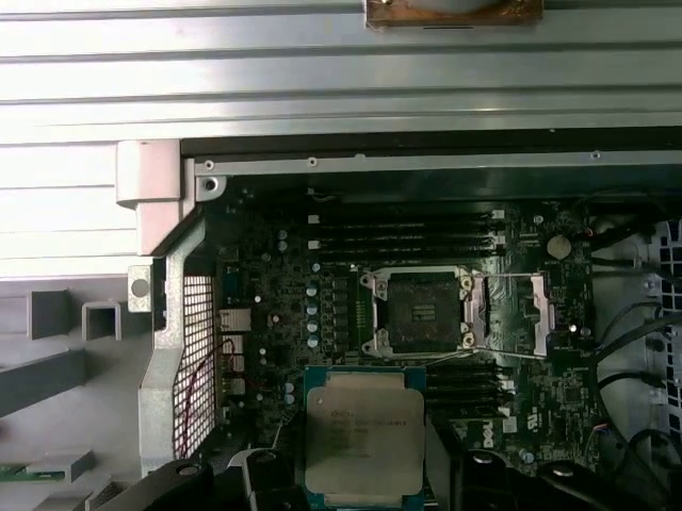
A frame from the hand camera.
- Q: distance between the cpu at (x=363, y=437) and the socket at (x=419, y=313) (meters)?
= 0.205
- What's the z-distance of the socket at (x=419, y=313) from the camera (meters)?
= 0.347
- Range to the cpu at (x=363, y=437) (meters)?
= 0.151
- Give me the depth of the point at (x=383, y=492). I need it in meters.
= 0.150
